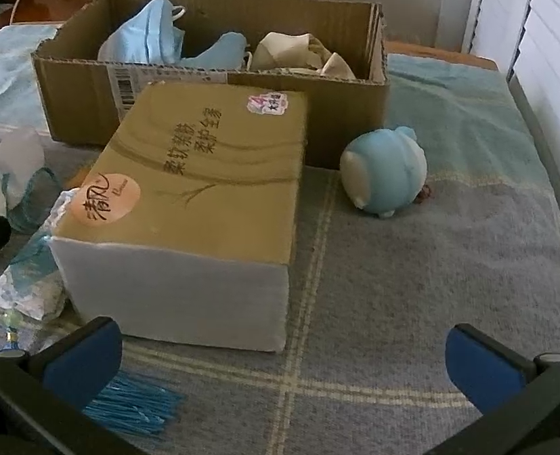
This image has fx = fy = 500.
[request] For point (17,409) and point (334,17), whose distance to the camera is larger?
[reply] Point (334,17)
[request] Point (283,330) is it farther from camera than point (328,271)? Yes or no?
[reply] No
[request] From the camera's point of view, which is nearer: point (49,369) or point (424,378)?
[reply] Point (49,369)
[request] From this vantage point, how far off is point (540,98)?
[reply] Around 395 millimetres
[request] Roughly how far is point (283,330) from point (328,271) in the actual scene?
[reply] Around 55 millimetres
